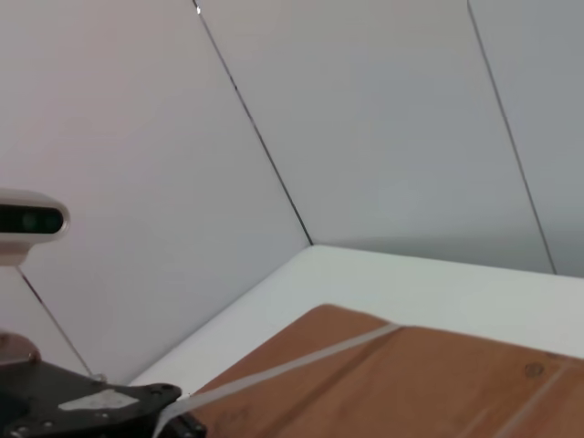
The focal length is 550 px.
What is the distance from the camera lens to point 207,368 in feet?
2.562

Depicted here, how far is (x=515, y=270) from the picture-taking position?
0.651 m

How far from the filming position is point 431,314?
0.648 metres

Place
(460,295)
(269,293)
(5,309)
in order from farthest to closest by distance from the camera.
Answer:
(269,293)
(5,309)
(460,295)

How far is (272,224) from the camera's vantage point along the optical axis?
39.14 inches

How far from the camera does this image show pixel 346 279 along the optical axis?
833 mm

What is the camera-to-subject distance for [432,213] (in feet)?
2.505

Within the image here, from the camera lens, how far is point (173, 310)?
0.912 metres

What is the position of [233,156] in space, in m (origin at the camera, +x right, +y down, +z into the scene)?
(-0.111, -0.109, 0.941)

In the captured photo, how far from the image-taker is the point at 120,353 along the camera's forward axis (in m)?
0.868

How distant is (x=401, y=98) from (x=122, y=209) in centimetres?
45.5

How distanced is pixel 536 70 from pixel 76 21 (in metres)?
0.620

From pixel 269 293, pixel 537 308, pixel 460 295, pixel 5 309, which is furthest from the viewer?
pixel 269 293

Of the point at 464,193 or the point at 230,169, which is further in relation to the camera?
the point at 230,169

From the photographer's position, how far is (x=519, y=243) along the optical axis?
0.680 metres

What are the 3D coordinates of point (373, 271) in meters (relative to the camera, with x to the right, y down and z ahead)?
(0.112, 0.076, 0.817)

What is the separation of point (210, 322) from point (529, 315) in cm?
52.7

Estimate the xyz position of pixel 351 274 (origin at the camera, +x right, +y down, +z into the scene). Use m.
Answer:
(0.082, 0.082, 0.841)

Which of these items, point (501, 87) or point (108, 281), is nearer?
point (501, 87)

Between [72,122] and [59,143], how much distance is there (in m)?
0.036

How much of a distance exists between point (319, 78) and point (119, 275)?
0.430 m

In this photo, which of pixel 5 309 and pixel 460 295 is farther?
pixel 5 309

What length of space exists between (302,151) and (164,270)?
296mm
